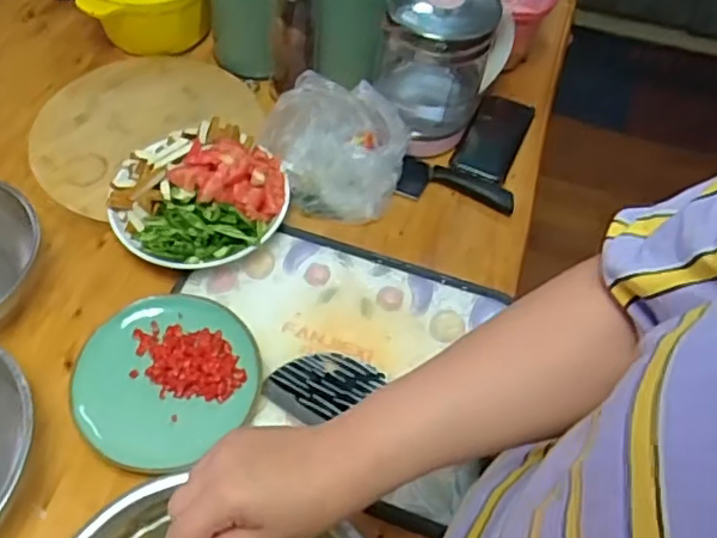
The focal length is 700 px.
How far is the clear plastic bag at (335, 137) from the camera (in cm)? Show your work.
Edge pixels: (320, 75), (320, 216)
Physical span ≈ 18.4 cm
Span in the image = 216 - 75 = 141 px
Distance = focal length · physical span / span in the image = 700 · 18.4 / 141 = 91.3 cm
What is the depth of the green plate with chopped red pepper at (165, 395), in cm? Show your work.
Edge pixels: (70, 383), (261, 383)
Physical span ≈ 20.0 cm
Span in the image = 261 - 70 = 191 px
Distance = focal length · physical span / span in the image = 700 · 20.0 / 191 = 73.3 cm
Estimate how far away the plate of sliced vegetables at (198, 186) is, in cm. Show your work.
Edge pixels: (109, 194), (290, 194)
Physical span ≈ 21.8 cm
Span in the image = 290 - 109 = 181 px
Distance = focal length · physical span / span in the image = 700 · 21.8 / 181 = 84.3 cm
